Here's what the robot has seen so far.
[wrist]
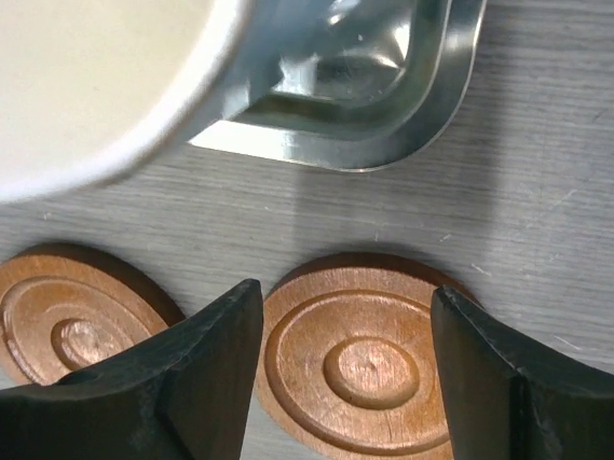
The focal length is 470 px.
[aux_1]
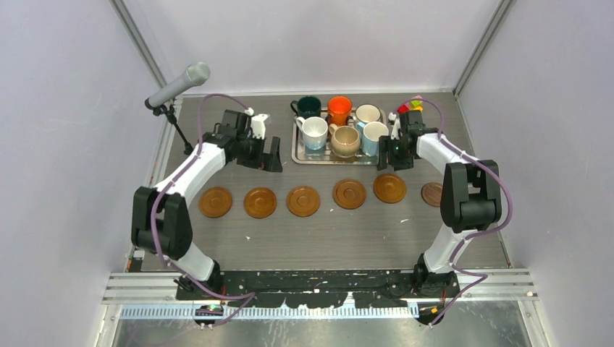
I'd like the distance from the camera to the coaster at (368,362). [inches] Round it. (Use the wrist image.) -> It's roughly 8 inches from the lens.
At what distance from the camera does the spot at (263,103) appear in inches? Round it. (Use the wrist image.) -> Roughly 6 inches from the viewpoint.
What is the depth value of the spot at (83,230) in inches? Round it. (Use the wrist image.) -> Estimated at 8 inches.
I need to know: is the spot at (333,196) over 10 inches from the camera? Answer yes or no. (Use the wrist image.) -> no
